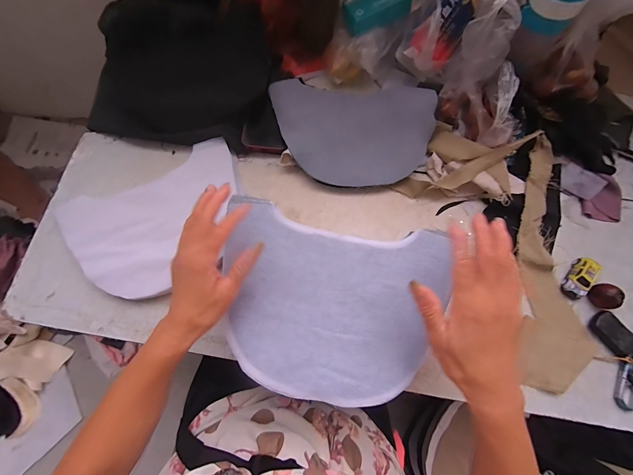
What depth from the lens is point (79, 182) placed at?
0.470 meters

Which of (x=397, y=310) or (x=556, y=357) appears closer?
(x=397, y=310)

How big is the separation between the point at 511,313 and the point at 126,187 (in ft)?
1.797

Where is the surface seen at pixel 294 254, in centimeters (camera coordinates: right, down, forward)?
(-2.6, 2.0, 34.3)

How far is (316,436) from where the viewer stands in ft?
1.263

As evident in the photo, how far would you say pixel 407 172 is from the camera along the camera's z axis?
0.459 m

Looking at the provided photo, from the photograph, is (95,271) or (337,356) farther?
(95,271)

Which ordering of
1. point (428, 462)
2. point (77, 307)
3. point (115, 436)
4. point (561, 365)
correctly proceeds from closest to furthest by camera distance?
point (115, 436)
point (561, 365)
point (77, 307)
point (428, 462)

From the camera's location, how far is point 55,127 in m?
1.007

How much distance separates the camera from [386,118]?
464 mm

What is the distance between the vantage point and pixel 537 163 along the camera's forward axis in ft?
1.484

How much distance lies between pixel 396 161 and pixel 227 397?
0.475 m

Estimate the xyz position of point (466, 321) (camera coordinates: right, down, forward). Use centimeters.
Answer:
(12.8, 7.2, 24.2)

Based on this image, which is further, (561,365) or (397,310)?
(561,365)

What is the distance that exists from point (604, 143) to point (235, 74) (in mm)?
678

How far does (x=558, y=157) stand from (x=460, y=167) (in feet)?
0.593

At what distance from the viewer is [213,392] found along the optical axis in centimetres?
47.2

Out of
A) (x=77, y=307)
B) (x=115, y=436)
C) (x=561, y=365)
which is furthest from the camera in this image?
(x=77, y=307)

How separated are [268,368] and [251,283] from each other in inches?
3.71

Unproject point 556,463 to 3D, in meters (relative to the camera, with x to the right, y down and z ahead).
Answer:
(0.613, 0.576, 0.719)

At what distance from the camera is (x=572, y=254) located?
1.423 ft

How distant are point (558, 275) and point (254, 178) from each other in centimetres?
50.1

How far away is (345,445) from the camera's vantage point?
1.289ft
